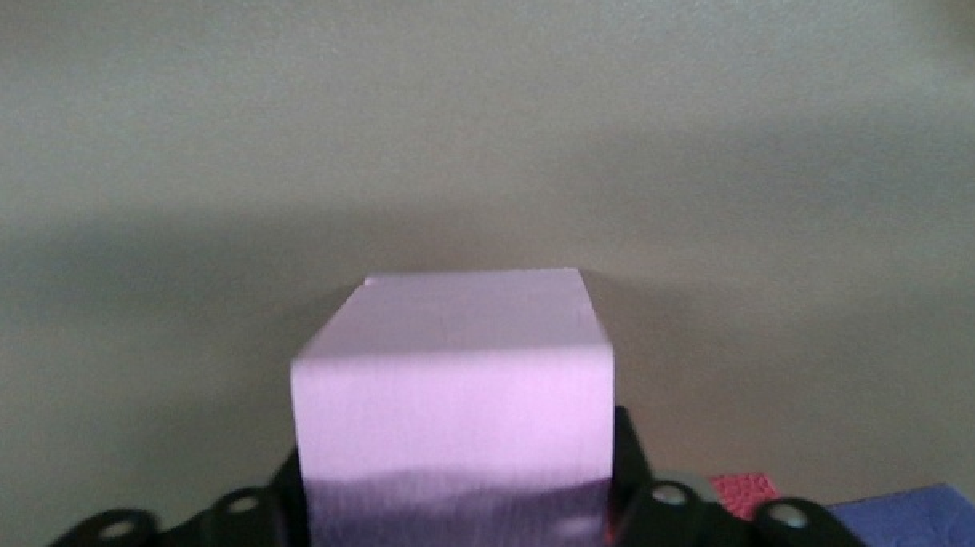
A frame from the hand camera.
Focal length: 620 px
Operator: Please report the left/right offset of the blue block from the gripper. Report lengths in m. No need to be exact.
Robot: right by 0.13
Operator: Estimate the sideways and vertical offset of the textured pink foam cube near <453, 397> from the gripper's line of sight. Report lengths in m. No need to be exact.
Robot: left by 0.00 and up by 0.03
